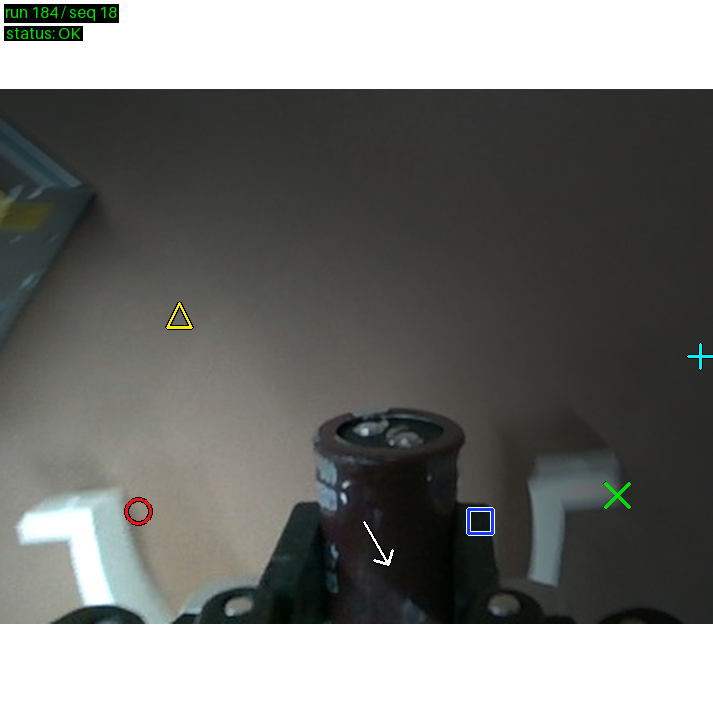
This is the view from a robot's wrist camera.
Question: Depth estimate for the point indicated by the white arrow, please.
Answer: 14.4 cm

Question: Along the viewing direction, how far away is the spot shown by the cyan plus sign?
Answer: 22.5 cm

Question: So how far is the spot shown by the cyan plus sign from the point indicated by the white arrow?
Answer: 13.4 cm

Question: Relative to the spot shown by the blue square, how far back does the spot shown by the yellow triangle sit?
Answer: 11.4 cm

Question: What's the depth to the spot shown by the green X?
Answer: 23.9 cm

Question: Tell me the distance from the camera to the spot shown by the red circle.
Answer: 28.6 cm

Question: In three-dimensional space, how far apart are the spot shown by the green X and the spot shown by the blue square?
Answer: 10.3 cm

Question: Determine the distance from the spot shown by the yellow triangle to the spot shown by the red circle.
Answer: 7.3 cm

